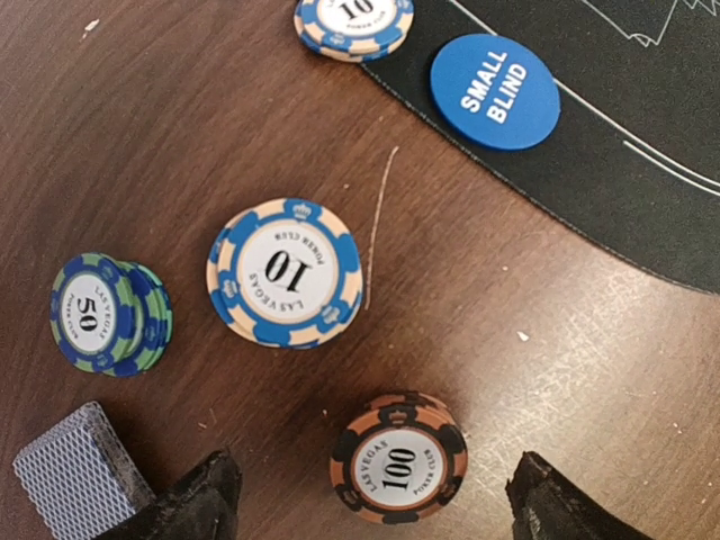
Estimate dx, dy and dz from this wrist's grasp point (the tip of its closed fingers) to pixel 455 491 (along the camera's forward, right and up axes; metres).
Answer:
(0.008, 0.025, -0.010)

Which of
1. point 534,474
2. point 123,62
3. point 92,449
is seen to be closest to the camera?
point 534,474

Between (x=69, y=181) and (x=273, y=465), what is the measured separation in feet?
0.459

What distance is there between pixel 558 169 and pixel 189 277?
13.5 centimetres

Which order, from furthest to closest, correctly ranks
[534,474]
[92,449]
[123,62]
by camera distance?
[123,62], [92,449], [534,474]

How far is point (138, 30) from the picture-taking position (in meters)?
0.122

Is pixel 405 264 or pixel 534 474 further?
pixel 405 264

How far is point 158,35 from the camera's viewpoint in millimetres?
122

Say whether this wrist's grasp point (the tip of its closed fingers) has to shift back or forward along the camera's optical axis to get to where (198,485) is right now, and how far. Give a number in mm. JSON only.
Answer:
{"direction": "back", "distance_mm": 21}

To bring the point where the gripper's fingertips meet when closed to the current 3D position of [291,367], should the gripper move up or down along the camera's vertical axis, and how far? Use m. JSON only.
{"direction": "up", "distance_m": 0.025}

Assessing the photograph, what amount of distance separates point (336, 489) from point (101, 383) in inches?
3.89

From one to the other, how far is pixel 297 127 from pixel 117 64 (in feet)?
0.311

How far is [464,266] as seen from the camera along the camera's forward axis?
12.2 cm

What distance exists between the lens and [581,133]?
12.1 centimetres

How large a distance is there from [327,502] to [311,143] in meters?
0.126

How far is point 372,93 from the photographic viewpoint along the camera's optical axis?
12.2cm

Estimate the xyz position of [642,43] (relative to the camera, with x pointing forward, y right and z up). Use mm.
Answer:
(123, 130, 113)

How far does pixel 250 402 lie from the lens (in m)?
0.119

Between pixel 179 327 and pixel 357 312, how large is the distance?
6.2cm

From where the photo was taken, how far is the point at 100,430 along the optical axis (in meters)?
0.109

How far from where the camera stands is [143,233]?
12.0cm

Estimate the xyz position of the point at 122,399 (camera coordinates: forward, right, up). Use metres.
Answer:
(0.118, -0.095, -0.045)

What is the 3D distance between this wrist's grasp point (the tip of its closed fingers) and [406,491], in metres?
0.015

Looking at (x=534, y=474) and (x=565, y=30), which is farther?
(x=565, y=30)

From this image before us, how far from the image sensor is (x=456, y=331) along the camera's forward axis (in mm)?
121

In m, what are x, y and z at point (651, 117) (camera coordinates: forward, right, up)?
(0.122, 0.122, 0.071)
